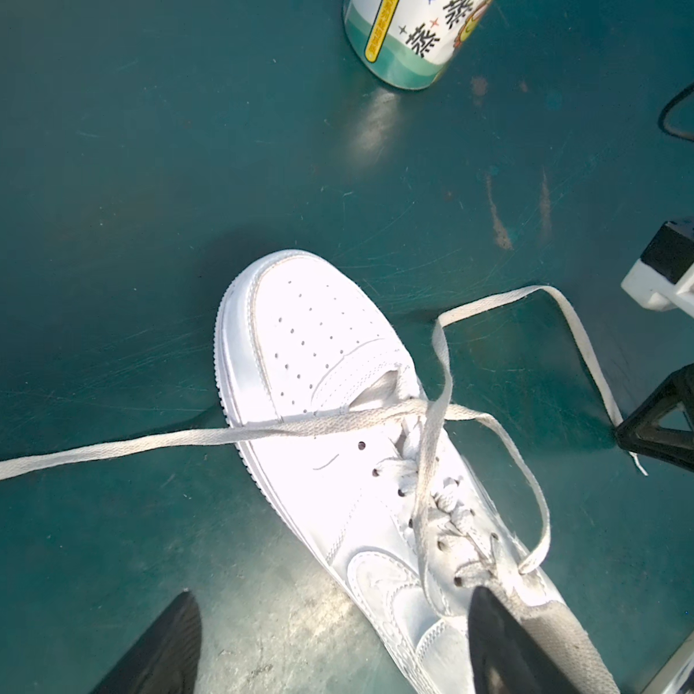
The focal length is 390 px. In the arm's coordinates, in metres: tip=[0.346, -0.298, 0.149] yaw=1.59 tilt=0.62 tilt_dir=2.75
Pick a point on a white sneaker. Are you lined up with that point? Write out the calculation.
White sneaker: at (311, 353)
Going straight down, the gripper lands at: (263, 502)
Offset right in the image ≈ 0.014 m
Offset up in the image ≈ 0.072 m
Image right, in the arm's axes = (cos(yaw), sin(yaw)) = (cos(1.59), sin(1.59)) = (-0.019, 1.000)
Image up, in the arm's axes = (-sin(yaw), cos(yaw)) = (-1.000, -0.019)
Move = offset right · image right + offset up · image up = 0.014 · (-0.019, 1.000) + 0.072 · (-1.000, -0.019) = (-0.072, 0.013) m
New position = tip + move = (0.346, -0.298) + (-0.072, 0.013) = (0.274, -0.285) m
Length of the move = √((-0.072)² + 0.013²) = 0.073 m
Lined up (within 0.02 m)? 0.073 ≥ 0.02, so no
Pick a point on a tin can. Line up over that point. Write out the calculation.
Tin can: at (407, 37)
Going straight down, the gripper lands at: (263, 502)
Offset right in the image ≈ 0.076 m
Offset up in the image ≈ 0.251 m
Image right, in the arm's axes = (cos(yaw), sin(yaw)) = (cos(1.59), sin(1.59)) = (-0.019, 1.000)
Image up, in the arm's axes = (-sin(yaw), cos(yaw)) = (-1.000, -0.019)
Move = offset right · image right + offset up · image up = 0.076 · (-0.019, 1.000) + 0.251 · (-1.000, -0.019) = (-0.252, 0.071) m
New position = tip + move = (0.346, -0.298) + (-0.252, 0.071) = (0.094, -0.227) m
Length of the move = √((-0.252)² + 0.071²) = 0.262 m
Lined up to begin with (within 0.02 m)? 0.262 ≥ 0.02, so no
